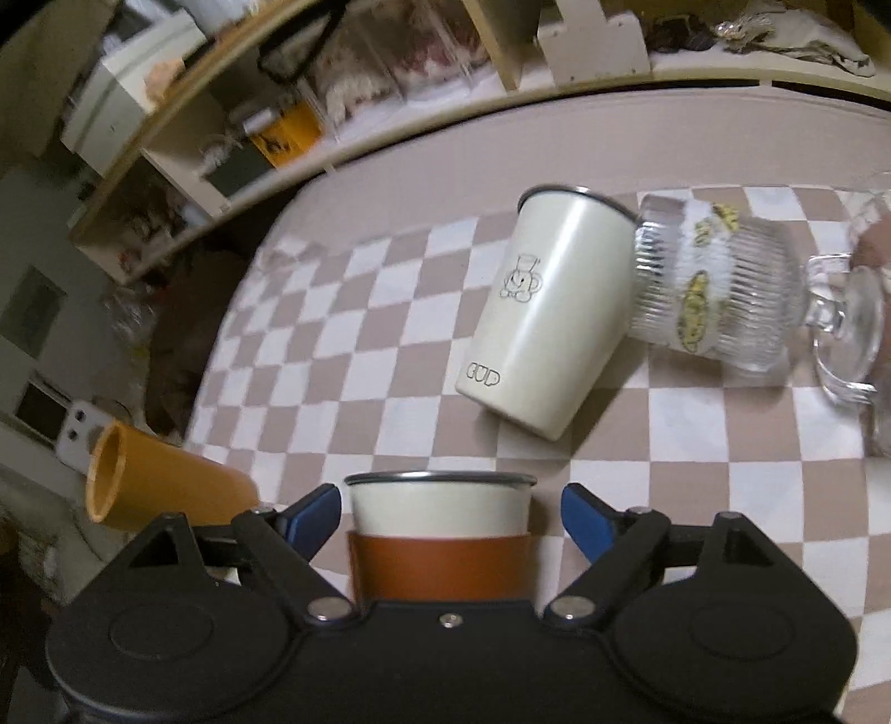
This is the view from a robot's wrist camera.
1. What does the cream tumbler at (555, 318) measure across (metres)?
0.07 m
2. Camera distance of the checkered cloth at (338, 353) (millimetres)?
309 mm
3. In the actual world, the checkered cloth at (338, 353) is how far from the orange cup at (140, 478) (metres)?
0.17 m
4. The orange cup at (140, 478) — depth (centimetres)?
19 cm
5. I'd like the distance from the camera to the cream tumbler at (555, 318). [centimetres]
17 cm
